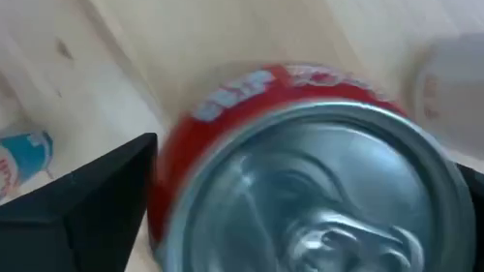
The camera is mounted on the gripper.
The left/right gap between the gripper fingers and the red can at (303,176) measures 4mm right.
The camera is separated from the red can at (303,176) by 72mm.
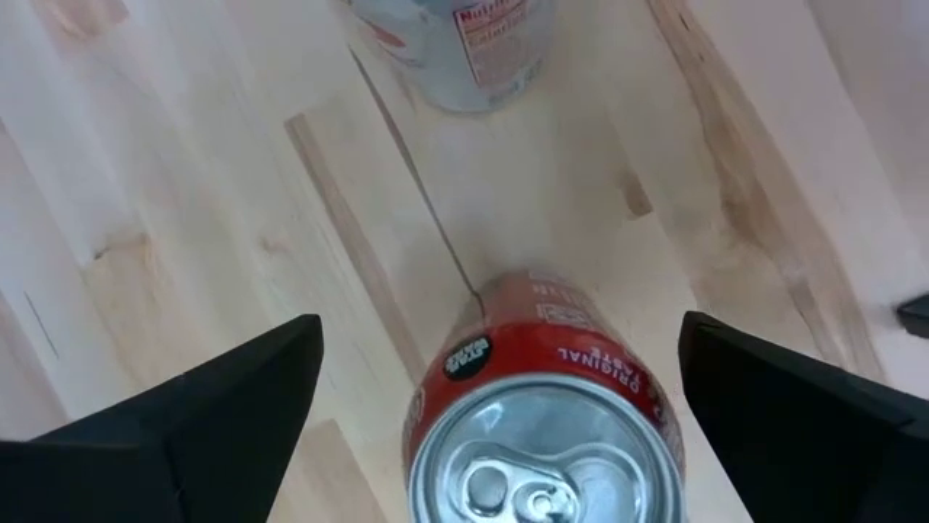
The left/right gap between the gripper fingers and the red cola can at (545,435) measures 6mm right.
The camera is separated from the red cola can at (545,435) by 93mm.
